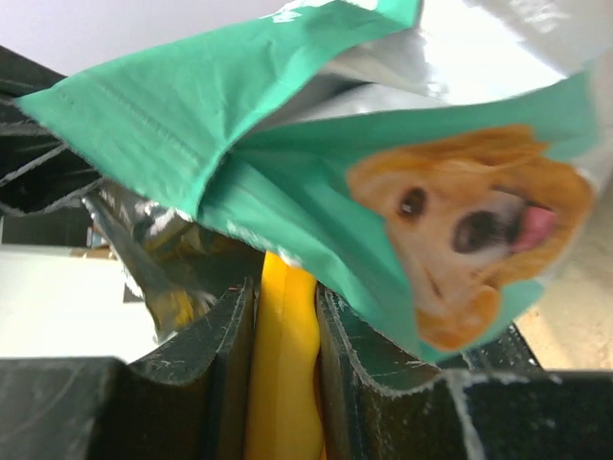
Along the camera's viewing axis, the yellow handle at pixel [283, 403] is 10.0 cm out.
Weighing the surface at [209, 25] against the surface at [576, 319] for camera distance, the nearer is the surface at [576, 319].
In this image, the depth of the surface at [148, 212] is roughly 18.0 cm.
